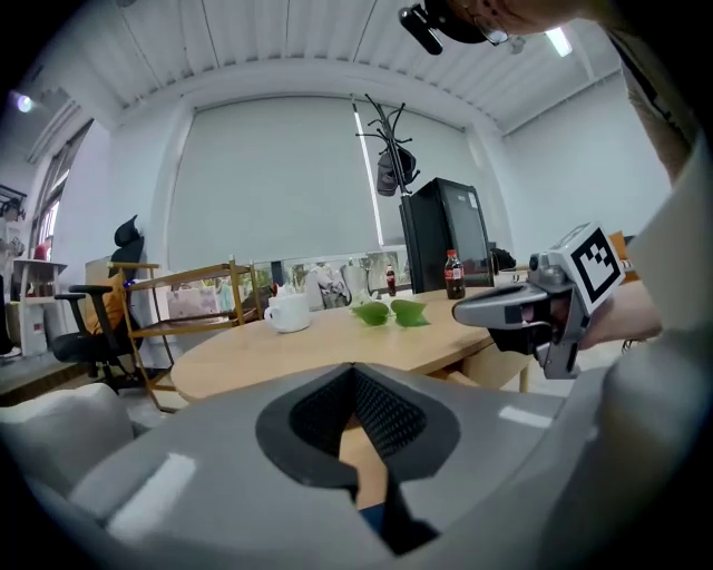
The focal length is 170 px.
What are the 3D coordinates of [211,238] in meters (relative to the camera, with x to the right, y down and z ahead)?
(-1.077, -0.325, 1.027)

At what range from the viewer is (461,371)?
0.211 m

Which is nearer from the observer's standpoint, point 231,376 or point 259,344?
point 231,376

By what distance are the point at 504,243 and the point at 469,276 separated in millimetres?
1701

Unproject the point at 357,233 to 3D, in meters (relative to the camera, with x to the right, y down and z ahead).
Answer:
(0.024, -0.393, 1.329)

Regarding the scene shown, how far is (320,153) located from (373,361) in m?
1.658

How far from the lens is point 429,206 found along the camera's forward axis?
0.900 meters

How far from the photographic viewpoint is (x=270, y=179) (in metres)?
1.151

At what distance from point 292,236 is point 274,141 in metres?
0.936

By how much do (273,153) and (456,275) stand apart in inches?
64.03

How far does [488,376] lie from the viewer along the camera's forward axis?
0.720ft

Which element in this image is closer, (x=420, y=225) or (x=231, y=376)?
(x=231, y=376)

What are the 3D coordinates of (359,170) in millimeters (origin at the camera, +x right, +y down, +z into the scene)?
(47, -996, 1351)

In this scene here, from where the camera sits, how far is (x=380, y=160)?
3.008ft

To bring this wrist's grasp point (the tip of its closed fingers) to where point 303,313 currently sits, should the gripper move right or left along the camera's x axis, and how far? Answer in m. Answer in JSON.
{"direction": "left", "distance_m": 0.137}

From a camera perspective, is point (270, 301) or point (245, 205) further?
point (245, 205)

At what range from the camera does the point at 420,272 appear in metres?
0.862

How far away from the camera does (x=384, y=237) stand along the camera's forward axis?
1.393m

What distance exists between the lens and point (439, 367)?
19.0 centimetres

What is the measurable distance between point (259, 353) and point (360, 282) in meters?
0.894

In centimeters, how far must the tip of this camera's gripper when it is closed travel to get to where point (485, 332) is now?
23.8

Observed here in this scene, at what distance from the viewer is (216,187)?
1032mm

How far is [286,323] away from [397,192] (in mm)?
1515

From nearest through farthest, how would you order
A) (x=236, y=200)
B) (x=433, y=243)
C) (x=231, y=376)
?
(x=231, y=376)
(x=433, y=243)
(x=236, y=200)

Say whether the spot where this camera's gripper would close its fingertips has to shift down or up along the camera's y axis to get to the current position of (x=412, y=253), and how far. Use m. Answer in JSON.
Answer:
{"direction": "up", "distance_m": 0.206}

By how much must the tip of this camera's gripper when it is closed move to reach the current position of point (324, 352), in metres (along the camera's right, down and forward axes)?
(-0.056, 0.063, 0.154)

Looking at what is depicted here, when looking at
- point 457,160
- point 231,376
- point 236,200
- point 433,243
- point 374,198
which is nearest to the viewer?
point 231,376
